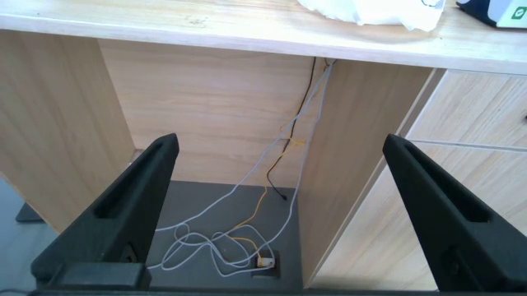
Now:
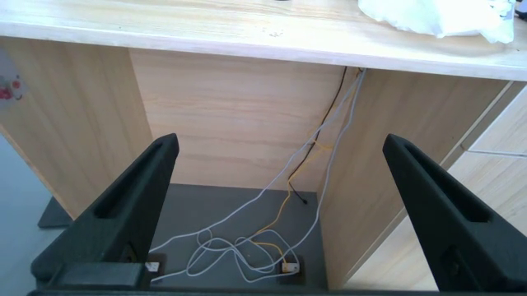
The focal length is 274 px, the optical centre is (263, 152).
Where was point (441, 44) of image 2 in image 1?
[363, 32]
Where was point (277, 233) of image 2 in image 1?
[254, 228]
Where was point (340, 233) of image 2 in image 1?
[312, 227]
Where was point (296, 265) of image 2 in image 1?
[272, 260]
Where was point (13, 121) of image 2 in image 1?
out of view
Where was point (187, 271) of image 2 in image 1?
[162, 265]
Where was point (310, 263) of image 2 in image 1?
[285, 258]
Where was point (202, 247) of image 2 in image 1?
[178, 242]
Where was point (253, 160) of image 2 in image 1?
[230, 156]
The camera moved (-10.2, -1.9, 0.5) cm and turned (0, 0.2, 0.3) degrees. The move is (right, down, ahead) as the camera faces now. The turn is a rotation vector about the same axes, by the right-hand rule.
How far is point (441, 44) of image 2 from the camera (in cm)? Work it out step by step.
Match in image 1: (363, 32)
Lens distortion: small
With the camera's turn undone = (363, 32) rotated by (0, -0.2, -0.3) degrees = (361, 32)
Disparity in x = 361 - 441 = -80 px
Pixels from centre = 361 - 263 = 98 px
Depth = (focal length * move right - pixels from centre * move ahead) / disparity = (274 * (-10.2) - 98 * 0.5) / (-80) = (-2794.8 - 49) / (-80) = -2843.8 / (-80) = 35.5 cm
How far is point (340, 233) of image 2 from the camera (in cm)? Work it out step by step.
Match in image 1: (312, 227)
Lens distortion: small
With the camera's turn undone = (312, 227) rotated by (0, -0.2, -0.3) degrees = (311, 227)
Disparity in x = 311 - 340 = -29 px
Pixels from centre = 311 - 263 = 48 px
Depth = (focal length * move right - pixels from centre * move ahead) / disparity = (274 * (-10.2) - 48 * 0.5) / (-29) = (-2794.8 - 24) / (-29) = -2818.8 / (-29) = 97.2 cm
